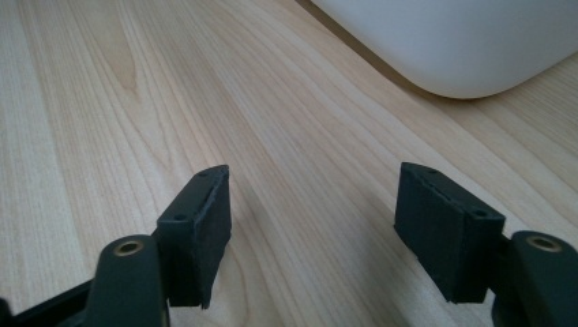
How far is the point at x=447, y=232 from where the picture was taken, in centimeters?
roughly 6.8 centimeters
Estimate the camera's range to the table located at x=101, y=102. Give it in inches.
roughly 5.5 inches
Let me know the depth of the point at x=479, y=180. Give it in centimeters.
roughly 11.4 centimeters
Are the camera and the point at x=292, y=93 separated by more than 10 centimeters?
yes
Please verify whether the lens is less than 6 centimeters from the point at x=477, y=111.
no
